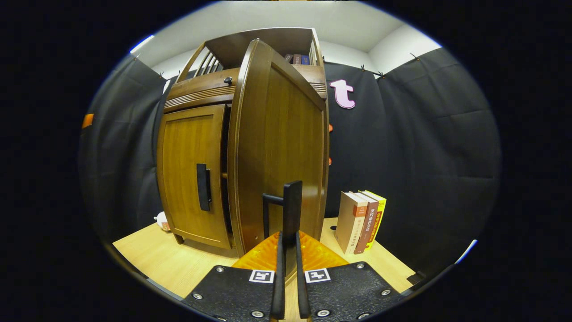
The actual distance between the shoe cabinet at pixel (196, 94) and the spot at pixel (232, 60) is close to 0.670 m.
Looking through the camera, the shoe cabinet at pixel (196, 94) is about 0.373 m away.
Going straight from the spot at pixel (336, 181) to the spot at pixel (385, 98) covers 1.012 m.
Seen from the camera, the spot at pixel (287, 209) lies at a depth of 0.120 m.
